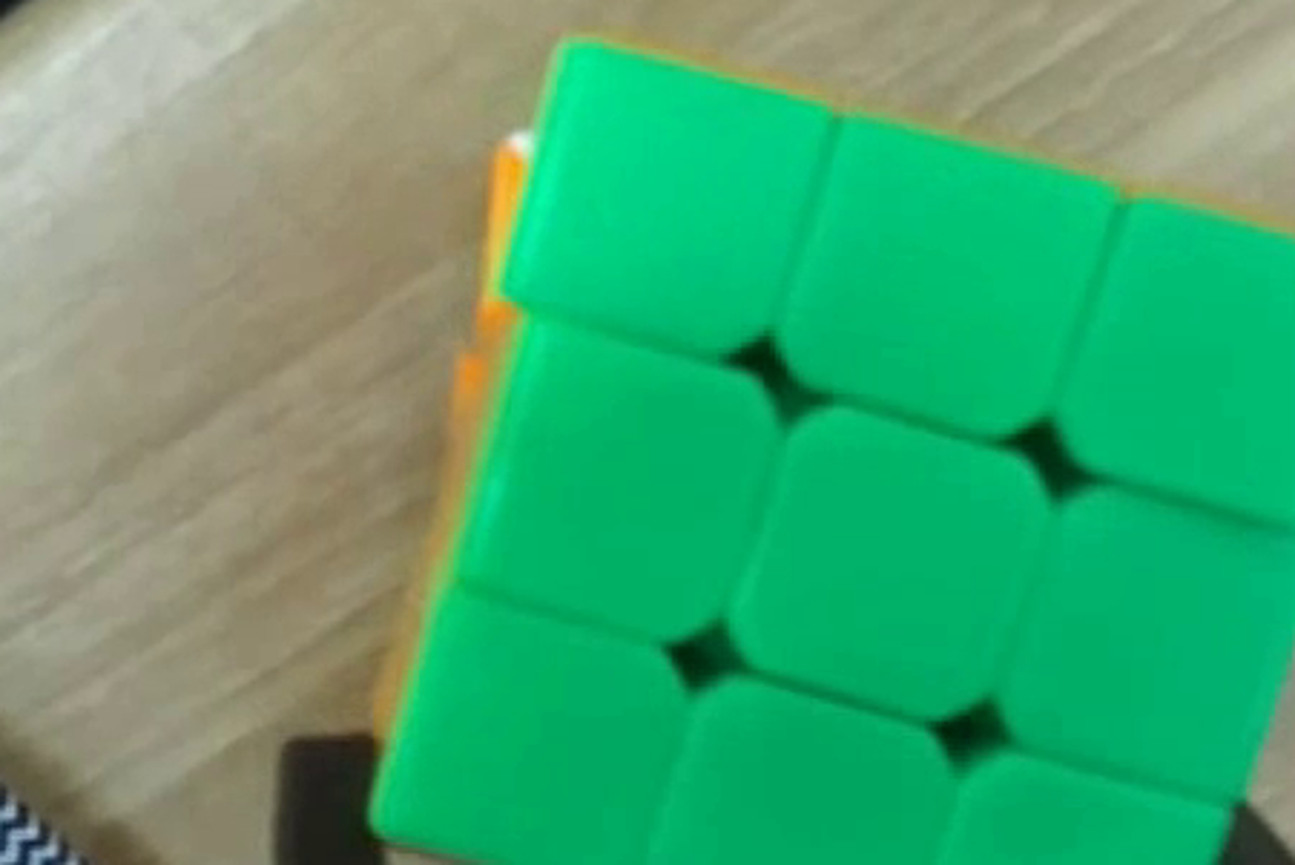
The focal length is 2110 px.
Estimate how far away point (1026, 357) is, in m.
0.140
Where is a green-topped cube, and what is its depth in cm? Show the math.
Location: (799, 820)
Opposite edges: (668, 789), (928, 864)
Span in the image = √((928 − 668)² + (864 − 789)²) = 271 px
Actual span ≈ 1.9 cm
Distance = focal length × actual span ÷ span in the image = 2110 × 1.9 ÷ 271 = 14.8 cm
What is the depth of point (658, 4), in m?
0.189
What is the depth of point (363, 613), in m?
0.201
